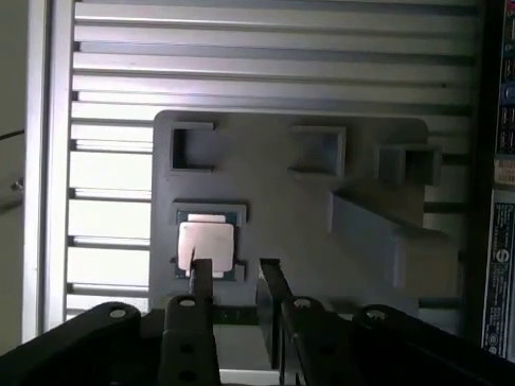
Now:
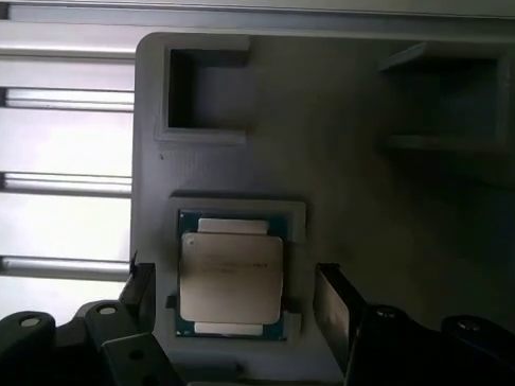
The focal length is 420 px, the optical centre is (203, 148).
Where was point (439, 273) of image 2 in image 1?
[322, 244]
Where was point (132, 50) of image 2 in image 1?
[150, 119]
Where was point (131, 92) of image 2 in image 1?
[150, 143]
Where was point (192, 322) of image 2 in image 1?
[184, 270]
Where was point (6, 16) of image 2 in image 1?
[78, 99]
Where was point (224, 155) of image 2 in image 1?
[202, 179]
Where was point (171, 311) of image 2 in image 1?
[173, 264]
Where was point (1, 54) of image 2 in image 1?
[75, 121]
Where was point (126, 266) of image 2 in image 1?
[148, 242]
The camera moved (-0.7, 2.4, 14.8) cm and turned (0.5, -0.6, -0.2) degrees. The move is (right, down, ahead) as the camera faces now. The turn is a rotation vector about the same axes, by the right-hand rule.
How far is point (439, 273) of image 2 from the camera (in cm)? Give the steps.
Same point in image 1: (322, 244)
Lens distortion: small
Corrected for the turn = (322, 244) rotated by (-0.5, 0.6, 0.2) degrees = (327, 249)
Shift in x = 327 − 439 = -112 px
Pixels from centre = 327 − 203 = 124 px
Depth = (focal length × move right − pixels from centre × move ahead) ÷ shift = (420 × (-0.7) − 124 × 14.8) ÷ (-112) = (-294 − 1835.2) ÷ (-112) = -2129.2 ÷ (-112) = 19.0 cm
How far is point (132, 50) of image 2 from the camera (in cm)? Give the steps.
Same point in image 1: (150, 119)
Lens distortion: small
Corrected for the turn = (150, 119) rotated by (-0.5, 0.6, 0.2) degrees = (155, 123)
Shift in y = 123 − 50 = 73 px
Pixels from centre = 123 − 148 = -25 px
Depth = (focal length × move down − pixels from centre × move ahead) ÷ shift = (420 × 2.4 − (-25) × 14.8) ÷ 73 = (1008 − (-370)) ÷ 73 = 1378 ÷ 73 = 18.9 cm
